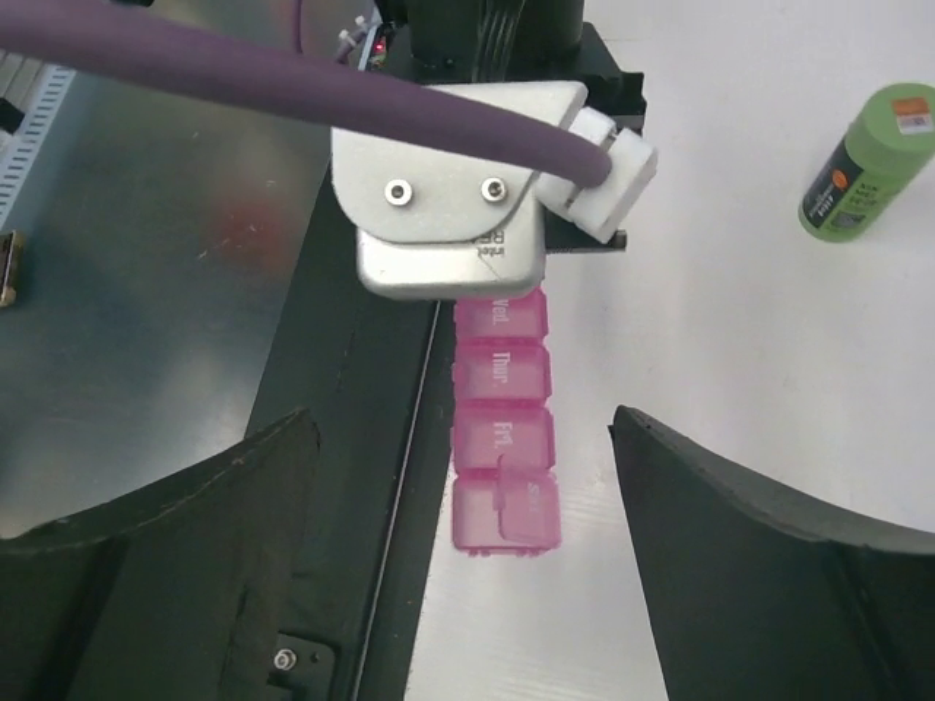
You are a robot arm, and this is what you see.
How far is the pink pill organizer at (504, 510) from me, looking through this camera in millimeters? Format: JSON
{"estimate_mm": 218}
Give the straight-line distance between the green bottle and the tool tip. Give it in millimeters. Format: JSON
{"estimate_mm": 334}
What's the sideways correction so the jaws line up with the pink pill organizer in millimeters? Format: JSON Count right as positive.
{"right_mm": 15}
